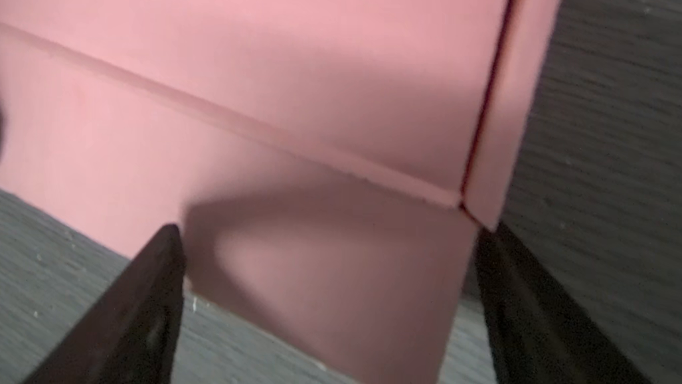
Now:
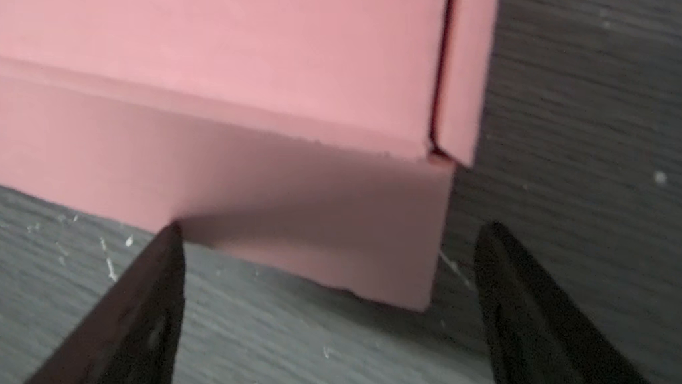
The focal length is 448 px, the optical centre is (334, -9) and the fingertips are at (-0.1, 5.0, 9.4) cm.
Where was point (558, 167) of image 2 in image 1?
[600, 144]
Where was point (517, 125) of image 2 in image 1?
[560, 104]
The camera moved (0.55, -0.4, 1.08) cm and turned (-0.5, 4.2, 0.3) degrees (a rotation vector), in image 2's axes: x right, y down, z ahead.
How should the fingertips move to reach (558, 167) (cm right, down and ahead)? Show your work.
Same point in image 1: (600, 144)
Lens distortion: small
Corrected for the turn = (600, 144) rotated by (0.5, -4.2, -0.3) degrees = (557, 132)
Parallax in y = 132 − 167 = -35 px
Pixels from centre = 132 − (-9) = 141 px
Depth = (focal length × move down − pixels from centre × move ahead) ÷ parallax = (448 × (-0.4) − 141 × 1.08) ÷ (-35) = (-179.2 − 152.28) ÷ (-35) = -331.48 ÷ (-35) = 9.5 cm
Right of the camera ≈ 4.8 cm
Down from the camera ≈ 3.5 cm
From the fingertips = (right, down, depth) − fingertips = (4.8, 3.5, 9.5) − (-0.1, 5.0, 9.4) = (4.9, -1.5, 0.1) cm
Between the fingers? maybe
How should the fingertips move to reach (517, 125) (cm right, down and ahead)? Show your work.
Same point in image 1: (560, 104)
Lens distortion: small
Corrected for the turn = (560, 104) rotated by (0.5, -4.2, -0.3) degrees = (520, 95)
Parallax in y = 95 − 125 = -30 px
Pixels from centre = 95 − (-9) = 104 px
Depth = (focal length × move down − pixels from centre × move ahead) ÷ parallax = (448 × (-0.4) − 104 × 1.08) ÷ (-30) = (-179.2 − 112.32) ÷ (-30) = -291.52 ÷ (-30) = 9.7 cm
Right of the camera ≈ 4.0 cm
Down from the camera ≈ 2.7 cm
From the fingertips = (right, down, depth) − fingertips = (4.0, 2.7, 9.7) − (-0.1, 5.0, 9.4) = (4.1, -2.3, 0.3) cm
Between the fingers? no
